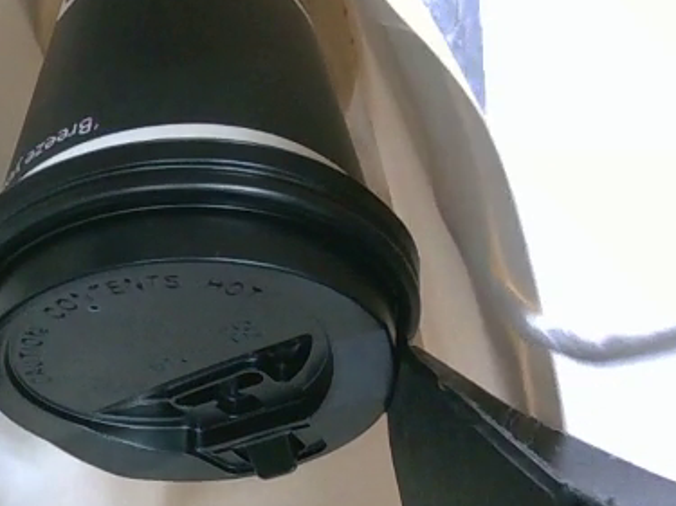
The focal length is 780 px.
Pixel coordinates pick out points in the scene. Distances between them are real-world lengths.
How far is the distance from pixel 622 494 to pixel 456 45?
0.531 metres

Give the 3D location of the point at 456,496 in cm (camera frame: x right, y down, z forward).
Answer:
(1.6, 3.4, 11.2)

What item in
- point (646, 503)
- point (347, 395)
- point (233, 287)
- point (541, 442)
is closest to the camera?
point (646, 503)

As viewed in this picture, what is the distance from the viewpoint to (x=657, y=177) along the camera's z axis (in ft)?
1.909

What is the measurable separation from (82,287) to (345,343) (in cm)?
4.6

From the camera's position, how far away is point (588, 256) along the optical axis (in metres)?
0.614

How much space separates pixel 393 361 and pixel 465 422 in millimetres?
33

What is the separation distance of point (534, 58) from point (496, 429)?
54.7 centimetres

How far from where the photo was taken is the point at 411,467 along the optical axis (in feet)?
0.440

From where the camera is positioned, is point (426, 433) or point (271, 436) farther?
point (271, 436)

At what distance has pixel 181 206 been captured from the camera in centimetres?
12.4

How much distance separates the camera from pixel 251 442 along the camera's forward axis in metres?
0.154

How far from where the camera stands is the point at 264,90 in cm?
14.4

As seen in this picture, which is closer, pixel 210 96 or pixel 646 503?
pixel 646 503

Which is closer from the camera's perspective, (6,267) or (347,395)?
(6,267)

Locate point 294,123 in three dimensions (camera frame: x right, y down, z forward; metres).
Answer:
(-0.008, -0.023, 0.140)

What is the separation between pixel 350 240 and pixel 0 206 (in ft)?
0.196

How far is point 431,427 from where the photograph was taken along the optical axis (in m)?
0.124

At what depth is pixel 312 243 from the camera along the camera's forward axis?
0.129 meters

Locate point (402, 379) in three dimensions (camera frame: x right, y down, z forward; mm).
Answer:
(11, 22, 140)

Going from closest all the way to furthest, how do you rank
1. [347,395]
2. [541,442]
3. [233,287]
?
[541,442] < [233,287] < [347,395]

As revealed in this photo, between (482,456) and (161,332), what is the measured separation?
0.057 metres

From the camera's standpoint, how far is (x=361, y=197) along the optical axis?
0.136m
